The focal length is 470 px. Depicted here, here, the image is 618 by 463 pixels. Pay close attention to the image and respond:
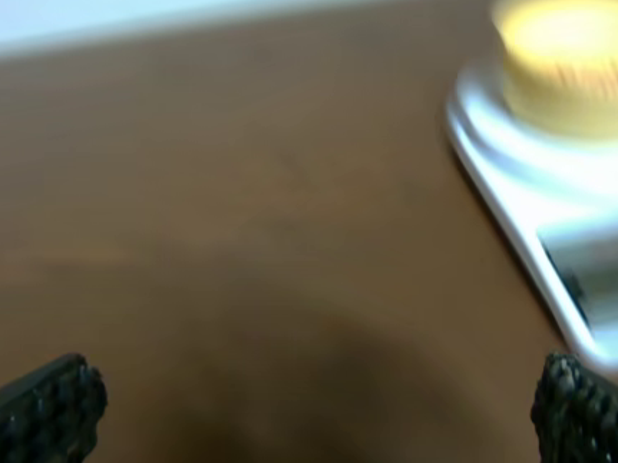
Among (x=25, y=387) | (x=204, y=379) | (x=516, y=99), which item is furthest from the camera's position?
(x=516, y=99)

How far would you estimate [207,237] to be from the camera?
0.901ft

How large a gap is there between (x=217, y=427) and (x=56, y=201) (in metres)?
0.199

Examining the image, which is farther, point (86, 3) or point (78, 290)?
point (86, 3)

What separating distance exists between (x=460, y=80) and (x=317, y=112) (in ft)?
0.400

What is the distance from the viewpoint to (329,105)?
363mm

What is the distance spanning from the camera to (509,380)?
0.653 feet

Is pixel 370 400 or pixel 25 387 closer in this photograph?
pixel 25 387

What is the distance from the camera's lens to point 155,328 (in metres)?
0.233

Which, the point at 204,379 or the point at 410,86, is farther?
the point at 410,86

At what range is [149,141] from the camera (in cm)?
35.0

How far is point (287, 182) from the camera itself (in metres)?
0.303

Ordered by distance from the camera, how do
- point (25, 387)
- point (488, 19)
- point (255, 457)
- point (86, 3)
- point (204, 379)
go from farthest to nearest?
1. point (86, 3)
2. point (488, 19)
3. point (204, 379)
4. point (255, 457)
5. point (25, 387)

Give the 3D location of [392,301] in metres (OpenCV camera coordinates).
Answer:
(0.042, 0.035, 0.232)

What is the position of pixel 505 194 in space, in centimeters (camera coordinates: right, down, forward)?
(10.5, -2.0, 24.4)

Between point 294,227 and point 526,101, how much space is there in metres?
0.145

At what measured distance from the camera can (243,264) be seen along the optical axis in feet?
0.845

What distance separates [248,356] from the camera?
218 mm

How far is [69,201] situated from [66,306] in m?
0.090

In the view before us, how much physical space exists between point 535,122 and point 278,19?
0.326 meters

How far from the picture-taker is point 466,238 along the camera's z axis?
25.6 cm

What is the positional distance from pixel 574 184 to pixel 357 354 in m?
0.148

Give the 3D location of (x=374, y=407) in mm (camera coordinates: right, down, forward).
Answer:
(28, 74, 197)
